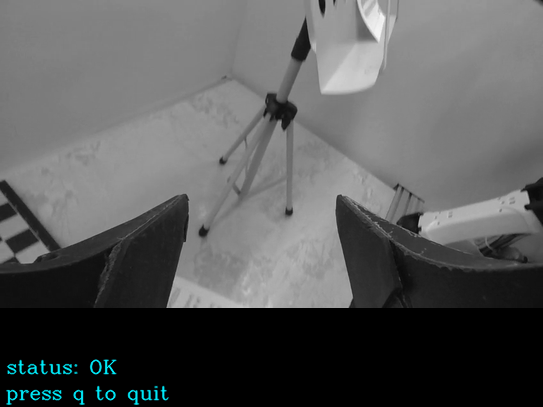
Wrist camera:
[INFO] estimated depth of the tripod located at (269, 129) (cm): 48.4
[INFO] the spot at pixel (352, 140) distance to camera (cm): 93.1
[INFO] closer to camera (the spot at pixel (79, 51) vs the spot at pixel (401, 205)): spot at pixel (79, 51)
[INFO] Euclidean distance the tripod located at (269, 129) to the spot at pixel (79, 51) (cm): 42.8
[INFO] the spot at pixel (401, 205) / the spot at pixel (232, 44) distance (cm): 78.7
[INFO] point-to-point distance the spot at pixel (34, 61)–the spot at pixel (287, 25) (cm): 64.8
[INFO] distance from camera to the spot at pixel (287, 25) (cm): 86.5
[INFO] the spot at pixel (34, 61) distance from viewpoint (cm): 49.9
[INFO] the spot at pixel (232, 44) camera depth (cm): 97.9
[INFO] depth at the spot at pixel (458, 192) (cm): 81.9
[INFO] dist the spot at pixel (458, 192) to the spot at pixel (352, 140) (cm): 35.0
